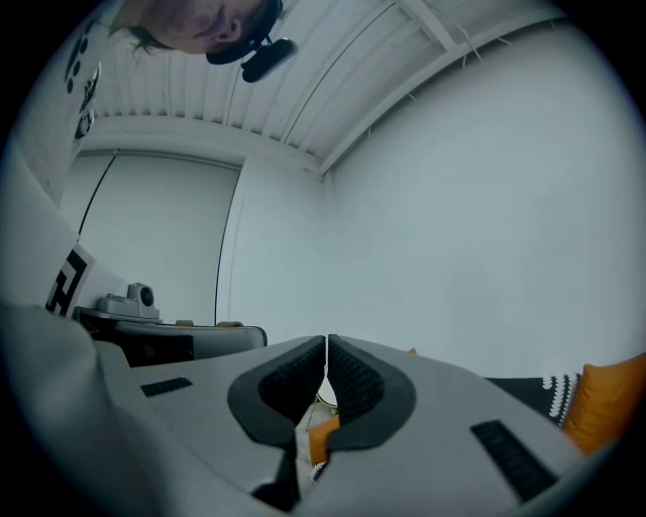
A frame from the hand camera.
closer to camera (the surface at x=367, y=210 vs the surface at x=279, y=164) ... surface at x=367, y=210
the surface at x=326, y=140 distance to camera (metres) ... 1.70
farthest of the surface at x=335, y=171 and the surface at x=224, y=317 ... surface at x=335, y=171
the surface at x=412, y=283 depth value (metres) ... 0.90
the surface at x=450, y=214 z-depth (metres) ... 0.75
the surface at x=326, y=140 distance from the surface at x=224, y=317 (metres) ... 2.27
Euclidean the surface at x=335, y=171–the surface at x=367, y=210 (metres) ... 0.95
